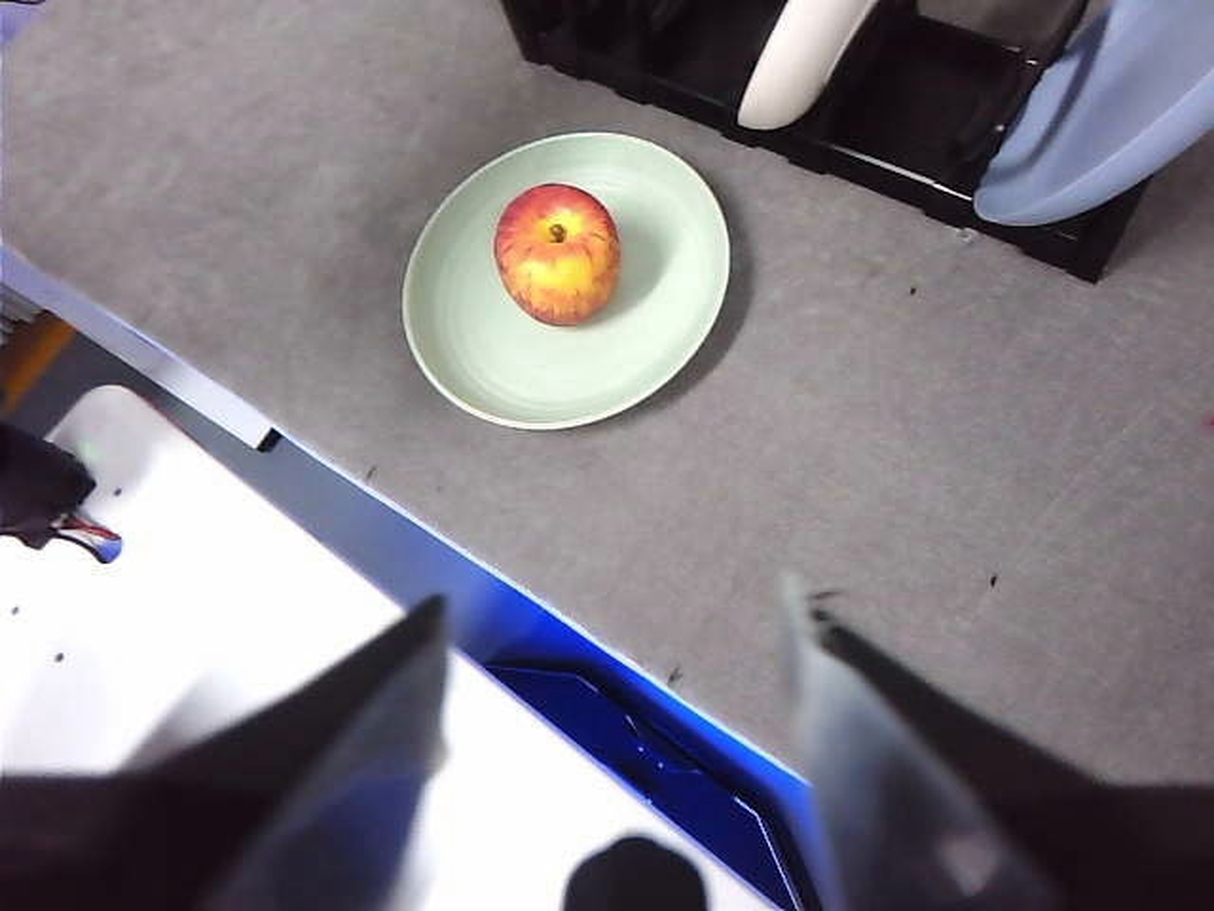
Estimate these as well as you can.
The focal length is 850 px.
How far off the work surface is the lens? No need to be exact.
44 cm
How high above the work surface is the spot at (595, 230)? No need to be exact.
6 cm
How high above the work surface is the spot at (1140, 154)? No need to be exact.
13 cm
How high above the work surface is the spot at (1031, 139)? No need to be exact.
2 cm
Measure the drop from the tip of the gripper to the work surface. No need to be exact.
31 cm
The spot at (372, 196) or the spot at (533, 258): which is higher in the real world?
the spot at (533, 258)
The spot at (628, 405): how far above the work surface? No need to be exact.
2 cm
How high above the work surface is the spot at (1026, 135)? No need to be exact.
2 cm
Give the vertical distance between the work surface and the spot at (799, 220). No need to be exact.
0 cm
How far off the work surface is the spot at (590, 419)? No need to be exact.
2 cm
